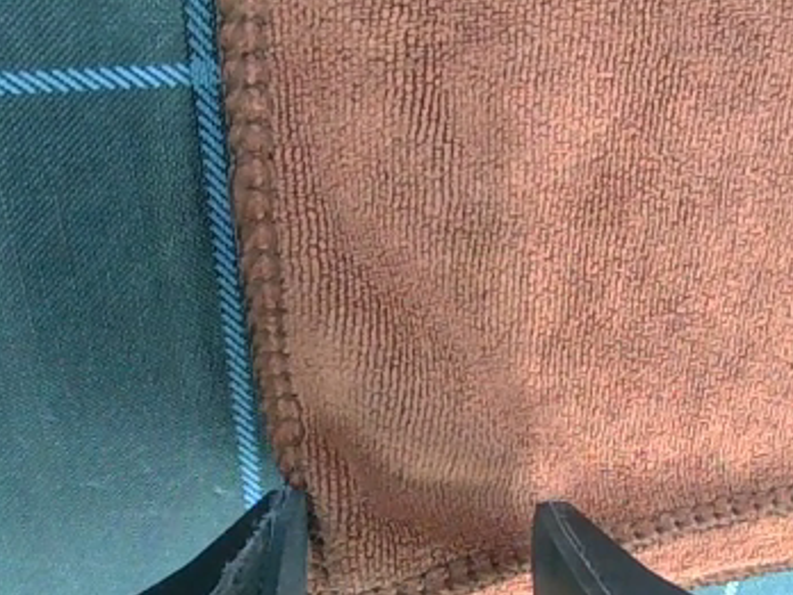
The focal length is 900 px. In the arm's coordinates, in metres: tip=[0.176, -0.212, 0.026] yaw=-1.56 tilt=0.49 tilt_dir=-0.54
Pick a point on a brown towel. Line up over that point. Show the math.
Brown towel: at (705, 201)
Spot straight below the gripper: (398, 484)
Error right in the picture ~ 0.054 m
Error up in the picture ~ 0.047 m
Picture right, in the arm's axes = (cos(yaw), sin(yaw)) = (cos(-1.56), sin(-1.56)) = (0.011, -1.000)
Picture up, in the arm's axes = (-sin(yaw), cos(yaw)) = (1.000, 0.011)
Move = error right * picture right + error up * picture up = 0.054 * (0.011, -1.000) + 0.047 * (1.000, 0.011) = (0.048, -0.053) m
Goal = tip + move = (0.176, -0.212) + (0.048, -0.053) = (0.224, -0.265) m
Length of the move = sqrt(0.048**2 + (-0.053)**2) = 0.072 m
Lined up to begin with (within 0.02 m)? 0.072 >= 0.02, so no
